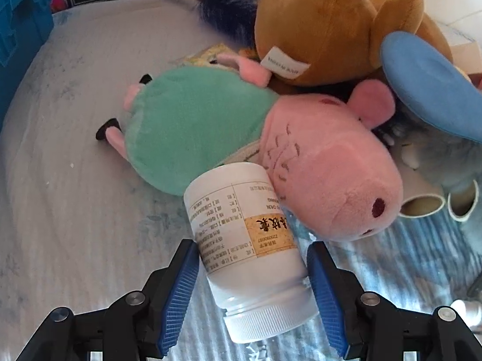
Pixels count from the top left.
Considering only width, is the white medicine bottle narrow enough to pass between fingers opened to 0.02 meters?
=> No
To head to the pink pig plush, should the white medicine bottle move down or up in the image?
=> up
